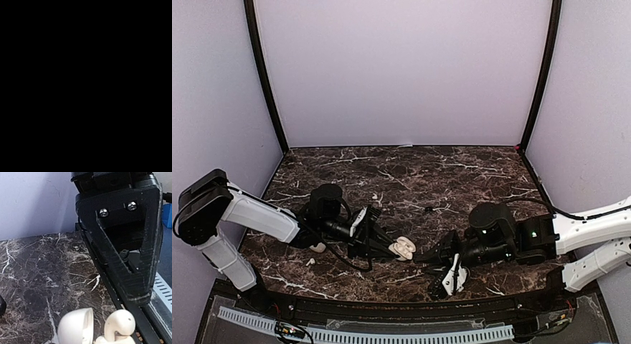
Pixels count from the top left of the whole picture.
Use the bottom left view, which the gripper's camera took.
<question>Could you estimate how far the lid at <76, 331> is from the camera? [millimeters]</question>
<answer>76</answer>
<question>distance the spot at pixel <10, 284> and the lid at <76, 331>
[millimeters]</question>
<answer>362</answer>
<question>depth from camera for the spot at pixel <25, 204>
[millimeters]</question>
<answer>642</answer>
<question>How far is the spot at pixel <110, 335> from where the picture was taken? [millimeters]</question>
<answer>79</answer>
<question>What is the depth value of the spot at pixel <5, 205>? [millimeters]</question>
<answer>629</answer>
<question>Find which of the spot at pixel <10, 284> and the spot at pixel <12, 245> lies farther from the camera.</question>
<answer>spot at pixel <12, 245></answer>
